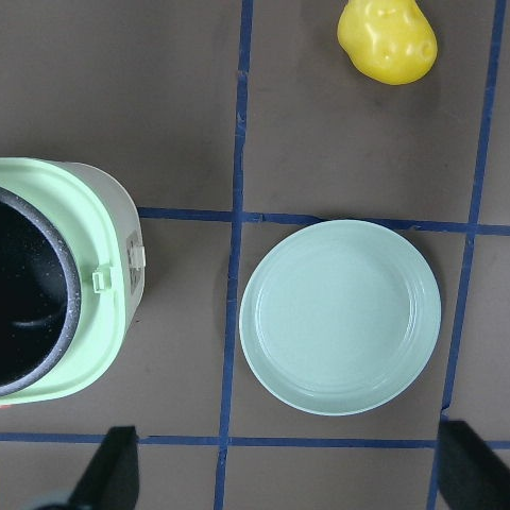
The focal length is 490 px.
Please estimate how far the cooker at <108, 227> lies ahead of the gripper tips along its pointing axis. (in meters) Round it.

0.16 meters

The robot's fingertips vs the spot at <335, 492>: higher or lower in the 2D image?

higher

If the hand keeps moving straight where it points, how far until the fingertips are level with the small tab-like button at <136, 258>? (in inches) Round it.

9 inches

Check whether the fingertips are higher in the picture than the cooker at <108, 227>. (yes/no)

no

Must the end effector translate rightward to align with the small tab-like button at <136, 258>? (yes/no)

no

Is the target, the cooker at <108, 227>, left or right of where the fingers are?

left

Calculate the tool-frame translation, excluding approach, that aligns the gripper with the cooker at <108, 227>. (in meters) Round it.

left: 0.10 meters; up: 0.06 meters

